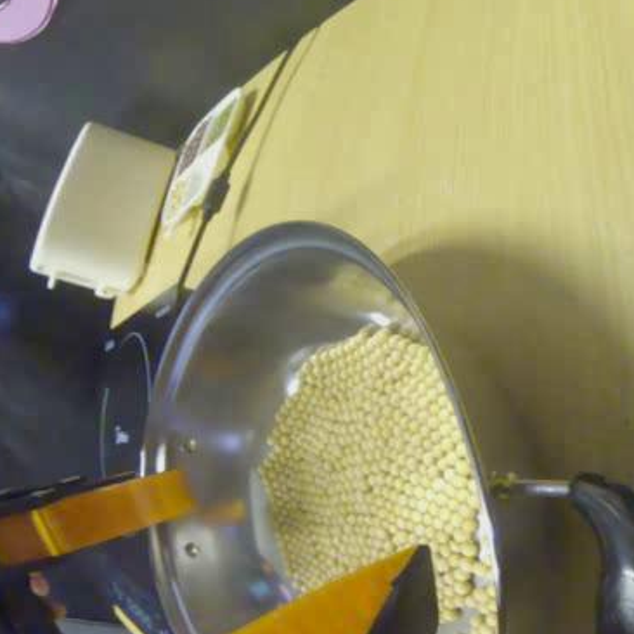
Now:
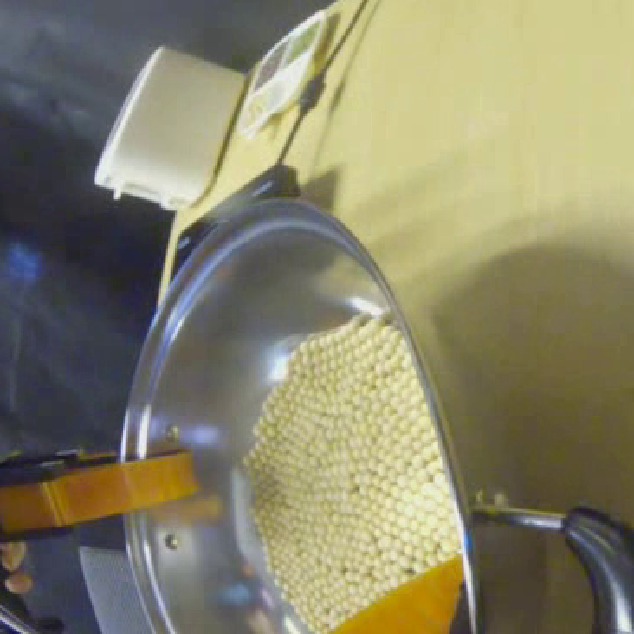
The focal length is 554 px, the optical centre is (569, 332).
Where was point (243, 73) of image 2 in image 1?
[172, 151]
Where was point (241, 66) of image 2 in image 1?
[170, 143]
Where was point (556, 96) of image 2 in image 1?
[438, 219]
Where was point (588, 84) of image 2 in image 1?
[471, 204]
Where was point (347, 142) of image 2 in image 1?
hidden
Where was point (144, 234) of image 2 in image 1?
[93, 310]
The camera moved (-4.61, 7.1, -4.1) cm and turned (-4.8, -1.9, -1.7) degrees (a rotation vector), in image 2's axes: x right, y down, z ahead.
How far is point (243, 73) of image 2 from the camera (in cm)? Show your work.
Match in image 1: (172, 151)
Lens distortion: too large to triangulate
Depth by eye ≈ 62.7 cm
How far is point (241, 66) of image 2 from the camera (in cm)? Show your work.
Match in image 1: (170, 143)
Lens distortion: too large to triangulate
Depth by eye ≈ 61.4 cm
